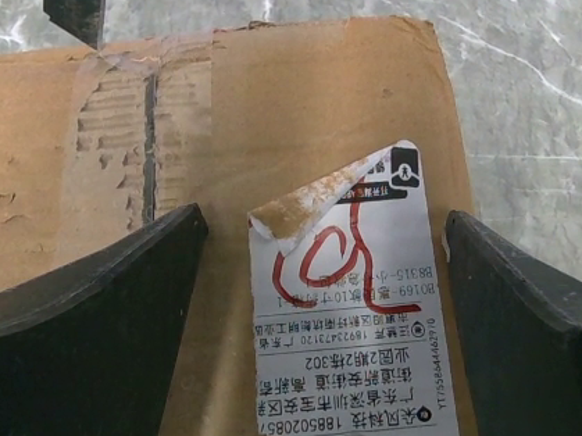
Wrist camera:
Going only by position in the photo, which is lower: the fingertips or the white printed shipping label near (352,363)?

The white printed shipping label near (352,363).

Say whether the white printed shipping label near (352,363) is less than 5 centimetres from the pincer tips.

Yes.

